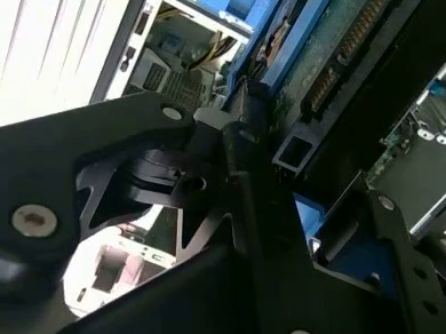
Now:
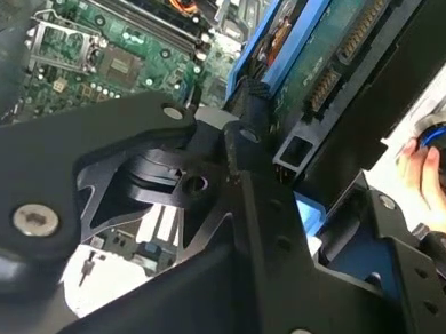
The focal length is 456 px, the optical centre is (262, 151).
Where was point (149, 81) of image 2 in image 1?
hidden
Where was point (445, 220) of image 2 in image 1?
out of view
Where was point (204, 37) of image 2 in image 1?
hidden
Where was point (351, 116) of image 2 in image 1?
moved
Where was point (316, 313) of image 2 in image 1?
on the gripper
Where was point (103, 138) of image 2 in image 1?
on the gripper
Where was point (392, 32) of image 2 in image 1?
moved
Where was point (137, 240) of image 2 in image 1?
hidden
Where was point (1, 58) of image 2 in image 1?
hidden
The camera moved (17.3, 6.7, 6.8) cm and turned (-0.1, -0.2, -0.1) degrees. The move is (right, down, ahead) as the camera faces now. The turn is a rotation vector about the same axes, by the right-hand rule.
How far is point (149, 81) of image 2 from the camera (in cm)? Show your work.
Same point in image 1: hidden, so can't triangulate
Depth by eye: about 51.0 cm
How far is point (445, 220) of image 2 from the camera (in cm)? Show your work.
Same point in image 1: out of view, so can't triangulate
Depth by eye: about 55.6 cm
